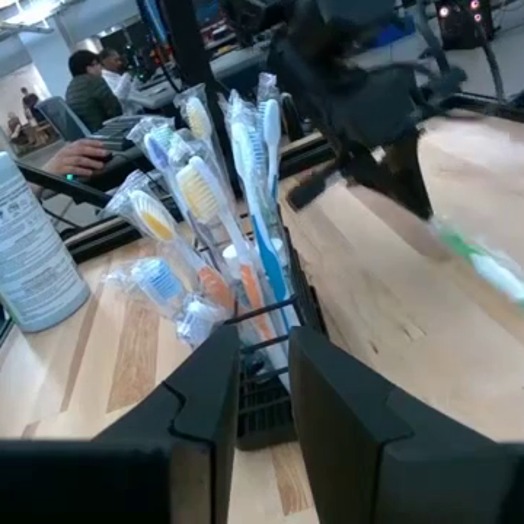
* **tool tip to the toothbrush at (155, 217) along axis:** 128 mm
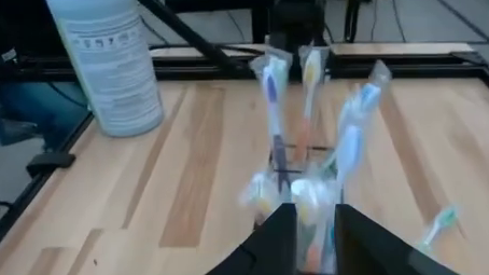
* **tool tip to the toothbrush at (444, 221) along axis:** 262 mm
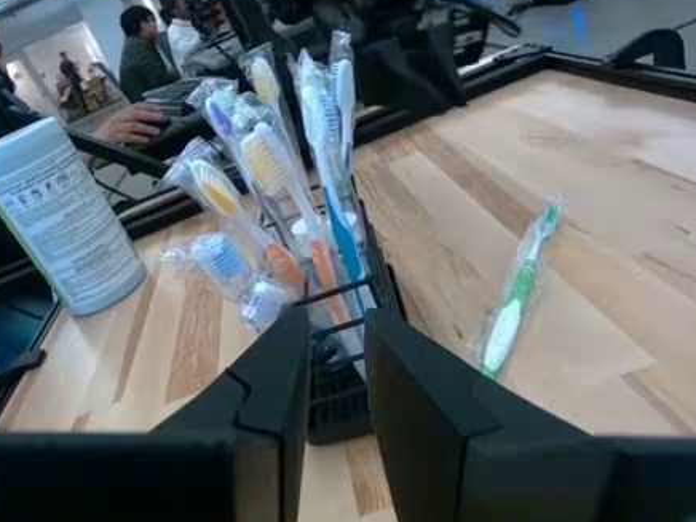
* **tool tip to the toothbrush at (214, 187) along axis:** 131 mm
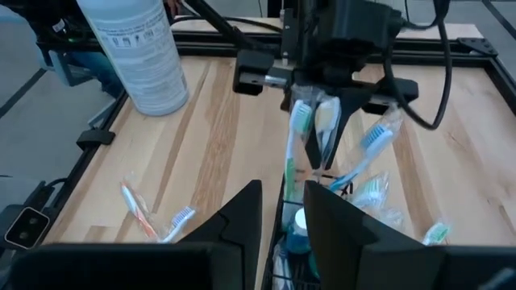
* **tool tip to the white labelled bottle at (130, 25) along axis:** 292 mm
